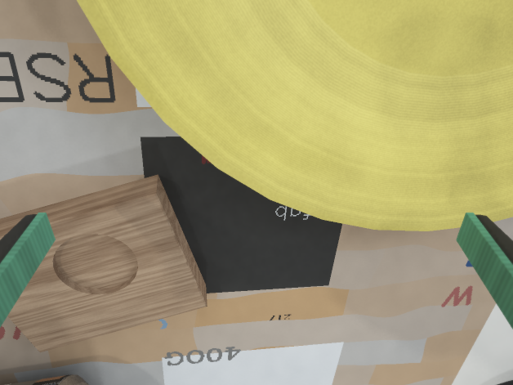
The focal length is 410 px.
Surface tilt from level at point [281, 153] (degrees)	25 degrees
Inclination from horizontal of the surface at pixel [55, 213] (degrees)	90 degrees
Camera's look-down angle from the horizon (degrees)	56 degrees
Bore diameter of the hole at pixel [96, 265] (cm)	3.1 cm
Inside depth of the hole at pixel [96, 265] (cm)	0.3 cm
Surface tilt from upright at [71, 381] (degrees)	29 degrees
